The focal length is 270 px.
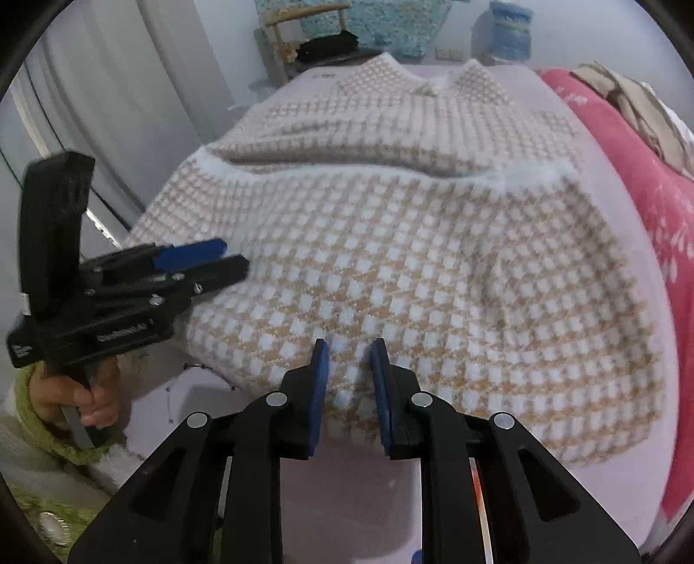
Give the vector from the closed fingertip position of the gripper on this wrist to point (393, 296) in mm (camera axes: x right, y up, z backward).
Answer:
(18, 31, -4)

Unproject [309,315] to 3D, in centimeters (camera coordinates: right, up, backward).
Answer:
(-2.3, -1.5, -13.6)

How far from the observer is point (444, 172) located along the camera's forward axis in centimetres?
16.7

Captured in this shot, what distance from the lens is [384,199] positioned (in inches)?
6.49

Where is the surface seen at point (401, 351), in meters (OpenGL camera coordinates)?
(0.022, -0.031, -0.122)

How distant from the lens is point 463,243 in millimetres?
150

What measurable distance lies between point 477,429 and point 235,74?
1.808 m

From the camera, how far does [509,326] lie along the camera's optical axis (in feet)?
0.403

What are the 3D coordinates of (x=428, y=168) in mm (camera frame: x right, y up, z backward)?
(52, 82, -170)

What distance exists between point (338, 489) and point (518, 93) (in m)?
0.554

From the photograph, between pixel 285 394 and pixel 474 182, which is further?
pixel 474 182

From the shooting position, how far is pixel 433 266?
143 mm

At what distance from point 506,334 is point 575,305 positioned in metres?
0.048

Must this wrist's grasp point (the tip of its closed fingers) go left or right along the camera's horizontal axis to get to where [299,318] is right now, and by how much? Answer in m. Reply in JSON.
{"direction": "left", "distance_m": 0.030}

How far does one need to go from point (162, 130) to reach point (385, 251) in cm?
150.5

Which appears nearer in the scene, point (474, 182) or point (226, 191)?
point (474, 182)

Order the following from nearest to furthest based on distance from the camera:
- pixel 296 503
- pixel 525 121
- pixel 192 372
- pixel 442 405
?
pixel 442 405
pixel 296 503
pixel 192 372
pixel 525 121

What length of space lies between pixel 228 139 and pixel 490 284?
12.35 inches

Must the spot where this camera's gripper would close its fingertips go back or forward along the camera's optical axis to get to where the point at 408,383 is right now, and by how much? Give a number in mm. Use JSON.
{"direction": "back", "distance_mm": 39}

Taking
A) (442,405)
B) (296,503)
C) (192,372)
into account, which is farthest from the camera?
(192,372)

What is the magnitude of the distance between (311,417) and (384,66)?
447 millimetres

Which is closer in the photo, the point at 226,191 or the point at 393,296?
the point at 393,296

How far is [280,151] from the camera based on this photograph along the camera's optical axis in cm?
21.6

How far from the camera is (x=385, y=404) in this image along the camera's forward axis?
7.9 cm

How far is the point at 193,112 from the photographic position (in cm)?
111.9

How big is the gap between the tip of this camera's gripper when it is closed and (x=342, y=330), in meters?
0.016

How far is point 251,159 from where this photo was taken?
240mm
